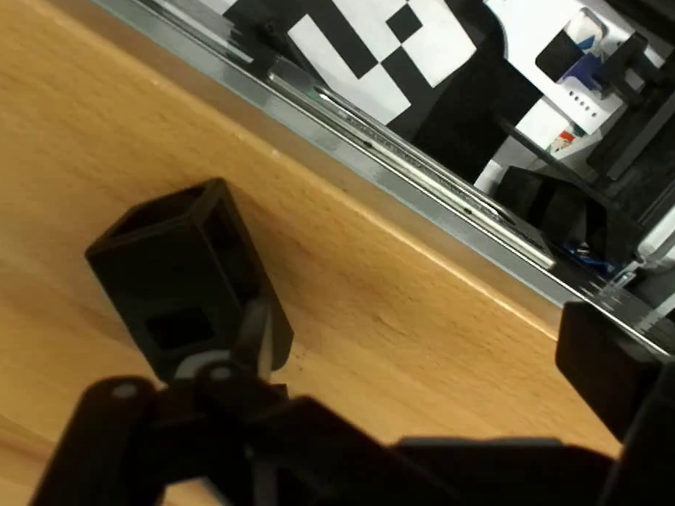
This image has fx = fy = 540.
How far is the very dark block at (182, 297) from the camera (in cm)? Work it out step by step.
Actual size ~ 5.7 cm
Endpoints: (125, 324), (260, 262)
Apparent size = sqrt((260 - 125)**2 + (324 - 262)**2) = 149 px
Depth = focal length * actual size / apparent size = 540 * 5.7 / 149 = 20.7 cm
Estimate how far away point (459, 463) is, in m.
0.090
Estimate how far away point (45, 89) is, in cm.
20.7
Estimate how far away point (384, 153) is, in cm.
30.3
